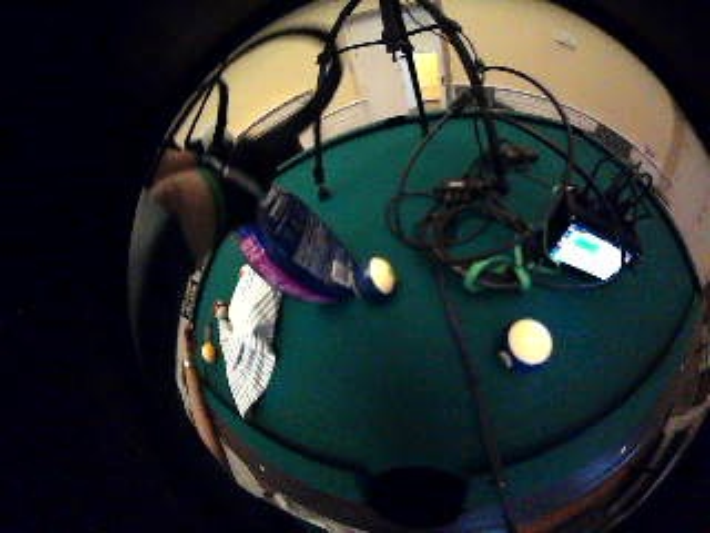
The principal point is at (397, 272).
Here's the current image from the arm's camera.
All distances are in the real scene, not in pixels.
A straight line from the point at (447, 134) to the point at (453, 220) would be 0.510 meters long.
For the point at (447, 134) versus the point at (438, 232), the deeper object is the point at (447, 134).
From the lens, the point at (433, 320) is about 0.212 meters away.
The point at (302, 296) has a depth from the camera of 0.192 meters.
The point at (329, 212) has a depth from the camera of 0.405 meters.
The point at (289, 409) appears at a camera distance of 0.190 meters.
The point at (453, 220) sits 0.272 meters from the camera.
